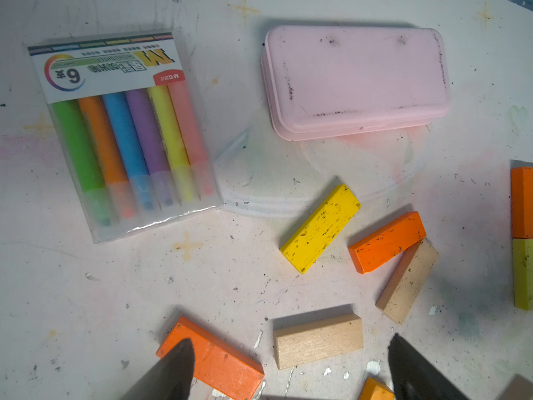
* **the orange bar at (523, 175) left/right from fingers:** 0.307 metres to the right
* **TCP approach distance the orange bar at (523, 175):** 0.223 metres
* **gripper aim correction toward the orange block at (225, 368):** 0.055 metres to the left, 0.108 metres down
* **sideways alignment to the pink case at (352, 79):** 0.057 metres to the right
* **vertical aim offset for the pink case at (352, 79), gripper frame:** 0.098 metres up
